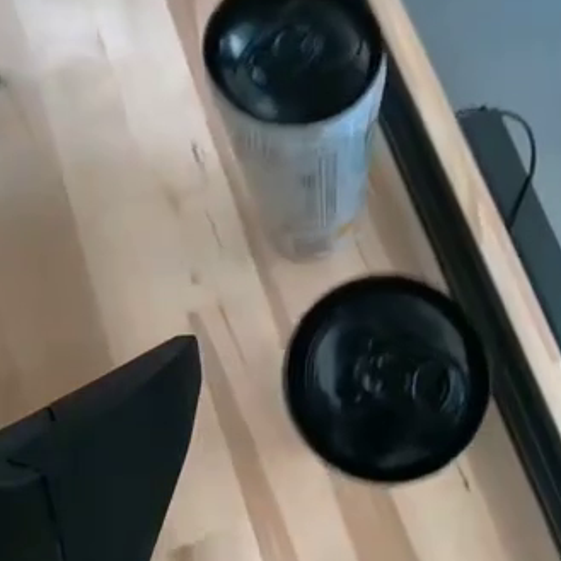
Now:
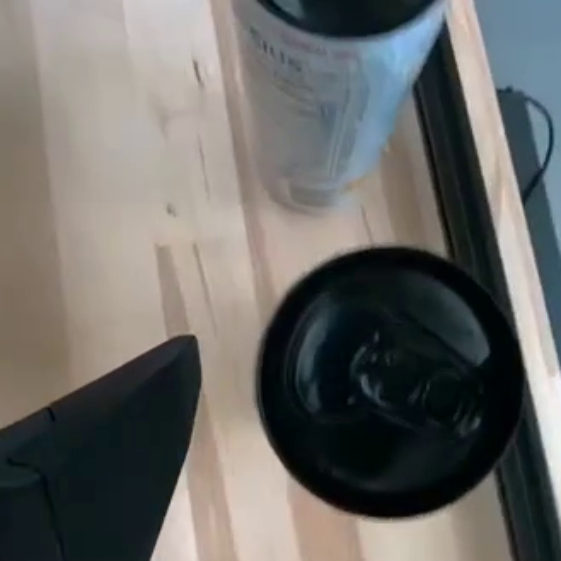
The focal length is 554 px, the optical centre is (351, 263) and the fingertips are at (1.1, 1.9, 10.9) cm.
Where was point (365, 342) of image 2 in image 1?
[362, 352]
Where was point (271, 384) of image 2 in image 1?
[297, 394]
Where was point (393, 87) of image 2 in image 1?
[355, 149]
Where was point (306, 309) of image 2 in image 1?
[314, 334]
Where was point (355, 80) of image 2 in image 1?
[323, 153]
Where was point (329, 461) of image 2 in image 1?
[352, 446]
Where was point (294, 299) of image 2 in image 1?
[303, 328]
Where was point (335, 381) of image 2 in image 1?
[346, 384]
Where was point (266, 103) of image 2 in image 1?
[257, 179]
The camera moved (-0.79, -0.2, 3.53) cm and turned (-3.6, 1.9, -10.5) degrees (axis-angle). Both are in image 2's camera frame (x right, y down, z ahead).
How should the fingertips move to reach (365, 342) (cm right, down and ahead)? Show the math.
Same point in image 1: (362, 352)
Lens distortion: small
Corrected for the turn = (362, 352) rotated by (3.6, -1.9, 10.5) degrees = (331, 316)
Shift in x = 331 - 365 = -34 px
Pixels from centre = 331 - 351 = -20 px
Depth = (focal length × move right - pixels from centre × move ahead) / shift = (554 × (-0.79) - (-20) × 3.53) / (-34) = (-437.66 - (-70.6)) / (-34) = -367.06 / (-34) = 10.8 cm
Right of the camera = (x - centre x) × depth / focal length = (365 - 351) × 10.8 / 554 = 0.3 cm
Down from the camera = (y - centre y) × depth / focal length = (342 - 263) × 10.8 / 554 = 1.5 cm
Offset = (right, down, depth) - fingertips = (0.3, 1.5, 10.8) - (1.1, 1.9, 10.9) = (-0.8, -0.4, -0.1) cm
Between the fingers? yes
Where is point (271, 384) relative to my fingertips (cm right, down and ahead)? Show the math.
Same point in image 1: (297, 394)
Lens distortion: small
Corrected for the turn = (297, 394) rotated by (3.6, -1.9, 10.5) degrees = (260, 345)
Shift in y = 345 - 384 = -39 px
Pixels from centre = 345 - 263 = 82 px
Depth = (focal length × move down - pixels from centre × move ahead) / shift = (554 × (-0.2) - 82 × 3.53) / (-39) = (-110.8 - 289.46) / (-39) = -400.26 / (-39) = 10.3 cm
Right of the camera = (x - centre x) × depth / focal length = (271 - 351) × 10.3 / 554 = -1.5 cm
Down from the camera = (y - centre y) × depth / focal length = (384 - 263) × 10.3 / 554 = 2.2 cm
Offset = (right, down, depth) - fingertips = (-1.5, 2.2, 10.3) - (1.1, 1.9, 10.9) = (-2.6, 0.3, -0.6) cm
Between the fingers? maybe
